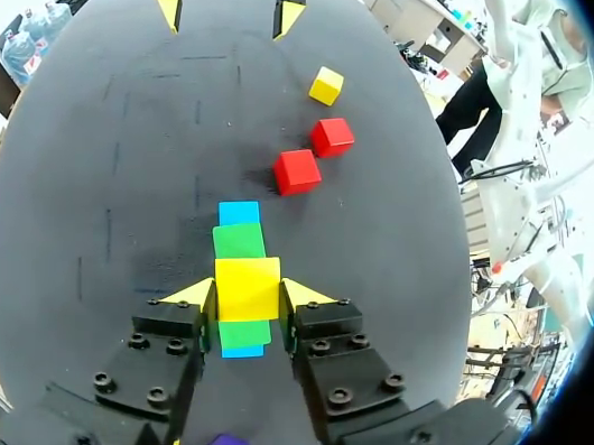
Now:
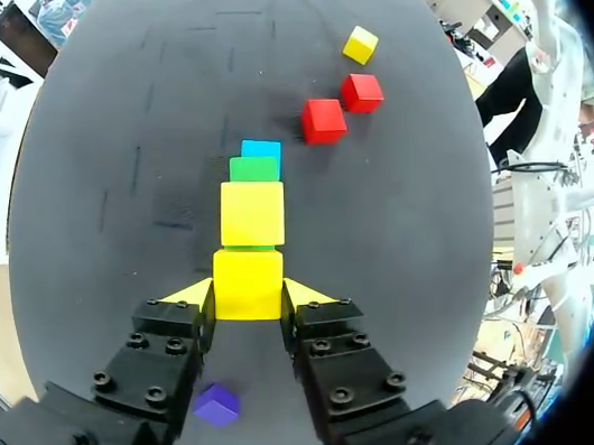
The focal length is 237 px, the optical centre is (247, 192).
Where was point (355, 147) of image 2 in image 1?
[329, 193]
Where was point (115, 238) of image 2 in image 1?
[96, 306]
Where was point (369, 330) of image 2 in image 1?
hidden
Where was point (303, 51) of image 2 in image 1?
[270, 97]
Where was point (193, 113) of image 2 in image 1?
[163, 172]
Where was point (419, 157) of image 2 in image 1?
[391, 192]
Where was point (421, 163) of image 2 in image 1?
[393, 197]
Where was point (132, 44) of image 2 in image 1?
[95, 92]
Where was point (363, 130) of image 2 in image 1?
[335, 175]
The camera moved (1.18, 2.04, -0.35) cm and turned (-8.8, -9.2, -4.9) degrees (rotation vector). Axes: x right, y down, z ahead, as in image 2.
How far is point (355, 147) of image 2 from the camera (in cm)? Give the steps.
Match in image 1: (329, 193)
Lens distortion: too large to triangulate
Depth by eye: about 21.2 cm
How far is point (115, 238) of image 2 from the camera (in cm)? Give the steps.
Match in image 1: (96, 306)
Lens distortion: too large to triangulate
Depth by eye: about 20.0 cm
